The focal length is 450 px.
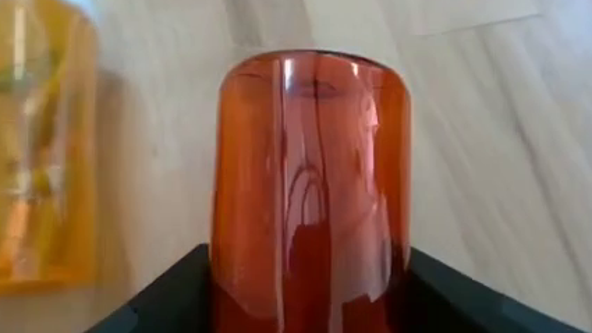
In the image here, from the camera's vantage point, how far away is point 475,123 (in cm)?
12.3

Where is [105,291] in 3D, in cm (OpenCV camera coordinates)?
(-4.4, 2.9, 10.0)

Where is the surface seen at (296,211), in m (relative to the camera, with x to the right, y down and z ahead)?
(0.000, 0.008, 0.080)

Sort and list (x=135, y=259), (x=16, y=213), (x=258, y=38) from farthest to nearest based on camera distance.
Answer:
1. (x=258, y=38)
2. (x=135, y=259)
3. (x=16, y=213)

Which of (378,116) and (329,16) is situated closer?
(378,116)

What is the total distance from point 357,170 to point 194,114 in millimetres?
51

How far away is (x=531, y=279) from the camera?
4.39 inches

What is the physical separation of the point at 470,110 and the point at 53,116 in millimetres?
101

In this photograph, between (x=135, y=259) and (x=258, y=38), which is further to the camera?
(x=258, y=38)

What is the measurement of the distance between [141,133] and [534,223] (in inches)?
3.94

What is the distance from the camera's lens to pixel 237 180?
83 mm

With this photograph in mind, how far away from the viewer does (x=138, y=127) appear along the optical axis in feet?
0.368

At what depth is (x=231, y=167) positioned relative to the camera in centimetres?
8.4

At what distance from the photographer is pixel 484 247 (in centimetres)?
11.3

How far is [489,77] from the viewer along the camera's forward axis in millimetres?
127

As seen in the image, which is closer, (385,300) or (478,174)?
(385,300)

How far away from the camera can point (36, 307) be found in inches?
3.81

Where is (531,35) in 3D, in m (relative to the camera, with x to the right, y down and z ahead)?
(0.065, -0.037, 0.133)

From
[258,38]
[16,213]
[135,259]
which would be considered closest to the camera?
[16,213]

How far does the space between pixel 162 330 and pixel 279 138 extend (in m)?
0.038

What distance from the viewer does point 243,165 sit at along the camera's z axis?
83 millimetres

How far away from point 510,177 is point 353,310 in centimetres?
6.3

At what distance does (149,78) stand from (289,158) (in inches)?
2.20
